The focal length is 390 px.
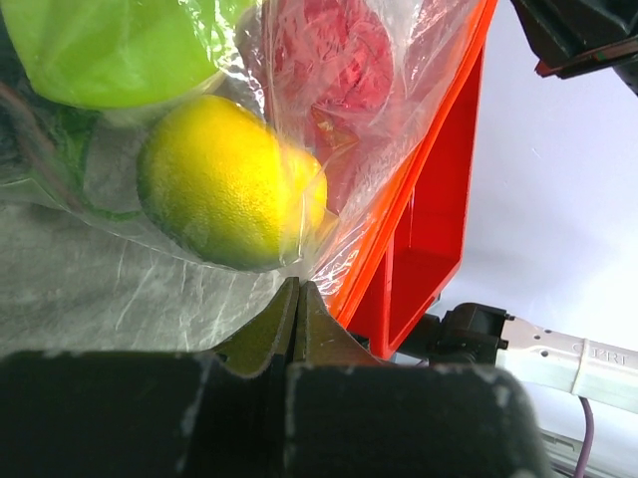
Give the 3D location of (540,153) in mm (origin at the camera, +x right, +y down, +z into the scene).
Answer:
(398, -157, 690)

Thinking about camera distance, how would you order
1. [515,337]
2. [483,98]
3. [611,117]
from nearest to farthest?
[515,337] < [611,117] < [483,98]

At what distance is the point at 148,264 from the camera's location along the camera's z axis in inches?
8.30

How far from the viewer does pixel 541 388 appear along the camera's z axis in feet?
2.37

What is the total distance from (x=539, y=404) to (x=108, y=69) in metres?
0.86

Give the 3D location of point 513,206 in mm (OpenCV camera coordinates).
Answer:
(365, -65, 721)

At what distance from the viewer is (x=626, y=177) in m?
0.63

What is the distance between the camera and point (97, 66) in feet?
0.33

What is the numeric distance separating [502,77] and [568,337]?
495 mm

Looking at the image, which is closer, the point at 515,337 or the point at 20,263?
the point at 20,263

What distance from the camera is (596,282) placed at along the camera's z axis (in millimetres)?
663

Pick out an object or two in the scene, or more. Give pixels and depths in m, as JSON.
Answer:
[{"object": "yellow fruit", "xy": [224, 179], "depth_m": 0.120}]

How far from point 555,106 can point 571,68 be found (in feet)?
1.68

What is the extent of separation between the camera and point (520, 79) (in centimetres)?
69.5

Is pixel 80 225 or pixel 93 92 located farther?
pixel 80 225

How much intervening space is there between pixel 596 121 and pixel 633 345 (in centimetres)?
37.9

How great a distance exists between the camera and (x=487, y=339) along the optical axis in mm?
452

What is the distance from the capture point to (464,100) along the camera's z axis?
49.3 cm
